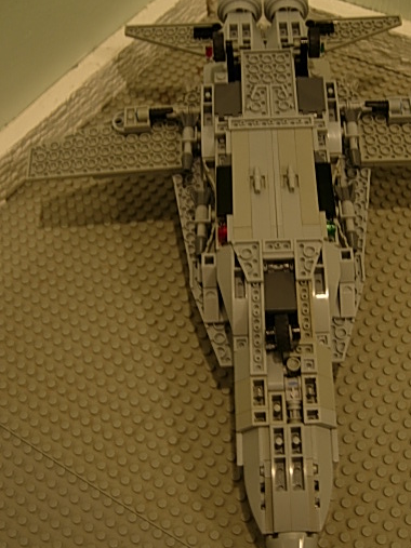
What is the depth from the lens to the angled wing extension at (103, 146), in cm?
43.8
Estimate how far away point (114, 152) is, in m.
0.438
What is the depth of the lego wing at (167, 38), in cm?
50.0
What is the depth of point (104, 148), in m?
0.438
